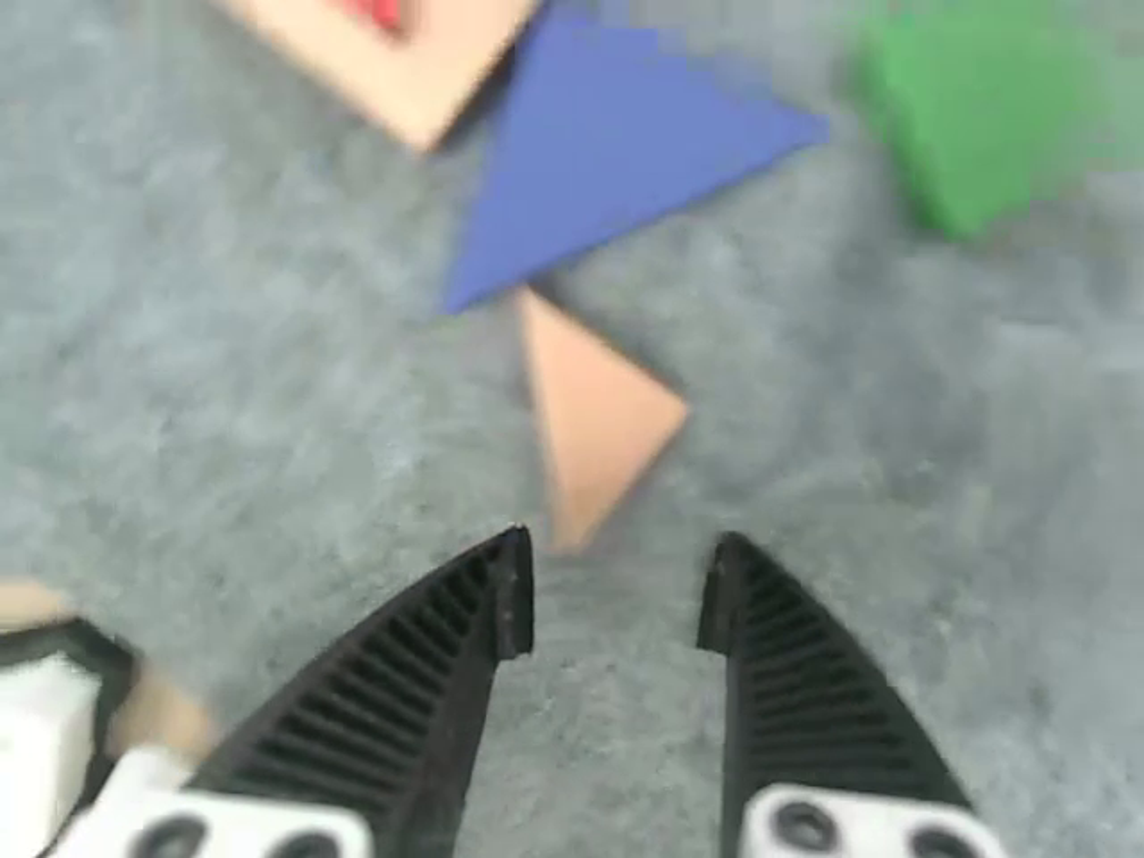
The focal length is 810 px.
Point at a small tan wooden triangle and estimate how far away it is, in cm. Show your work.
Position in the image: (605, 415)
Edge pixels: (539, 420), (679, 400)
Apparent span = √((679 − 539)² + (420 − 400)²) = 141 px
Physical span ≈ 2.5 cm
Depth = focal length × physical span ÷ apparent span = 810 × 2.5 ÷ 141 = 14.4 cm
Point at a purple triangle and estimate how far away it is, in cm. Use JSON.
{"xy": [617, 133], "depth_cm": 12.7}
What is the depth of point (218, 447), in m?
0.140
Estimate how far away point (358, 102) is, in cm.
12.4
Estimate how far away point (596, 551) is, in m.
0.155
